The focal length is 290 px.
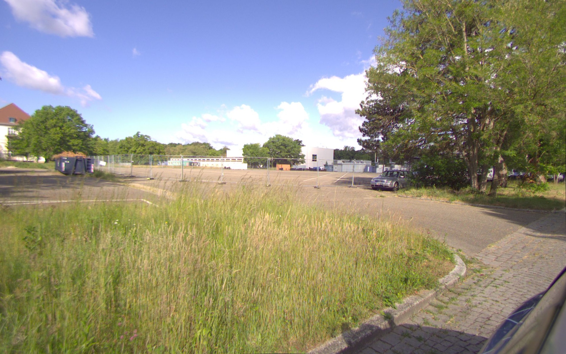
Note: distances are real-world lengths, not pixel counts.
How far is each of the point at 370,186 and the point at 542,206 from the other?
11.6 metres

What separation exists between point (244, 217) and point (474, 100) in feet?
43.1

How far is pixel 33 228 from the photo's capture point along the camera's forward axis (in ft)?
11.6

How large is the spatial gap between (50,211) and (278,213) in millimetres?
3719

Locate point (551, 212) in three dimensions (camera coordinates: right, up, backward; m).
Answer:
(11.06, -1.52, -11.88)

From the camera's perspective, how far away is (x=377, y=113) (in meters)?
23.4

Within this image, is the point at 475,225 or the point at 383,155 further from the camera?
the point at 383,155

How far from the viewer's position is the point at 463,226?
783cm

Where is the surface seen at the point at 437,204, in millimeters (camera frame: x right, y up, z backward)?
(6783, -1290, -12524)

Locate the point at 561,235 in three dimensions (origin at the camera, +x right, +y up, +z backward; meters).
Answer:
(6.86, -1.45, -7.12)

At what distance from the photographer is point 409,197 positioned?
16.0 m

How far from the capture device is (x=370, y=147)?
78.1ft

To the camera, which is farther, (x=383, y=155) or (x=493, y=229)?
(x=383, y=155)

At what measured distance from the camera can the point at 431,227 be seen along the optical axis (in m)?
7.74

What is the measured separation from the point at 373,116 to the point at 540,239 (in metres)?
18.4

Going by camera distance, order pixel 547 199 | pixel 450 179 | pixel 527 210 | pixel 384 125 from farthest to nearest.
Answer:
pixel 384 125 → pixel 450 179 → pixel 547 199 → pixel 527 210

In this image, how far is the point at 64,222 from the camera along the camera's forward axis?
4029 millimetres

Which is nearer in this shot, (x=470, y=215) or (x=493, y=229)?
(x=493, y=229)

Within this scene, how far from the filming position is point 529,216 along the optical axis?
10.3m

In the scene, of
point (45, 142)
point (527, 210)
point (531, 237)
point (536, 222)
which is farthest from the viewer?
point (45, 142)

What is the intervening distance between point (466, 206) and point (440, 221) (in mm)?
5073

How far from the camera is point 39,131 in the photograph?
61253mm

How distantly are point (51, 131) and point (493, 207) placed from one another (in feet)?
249
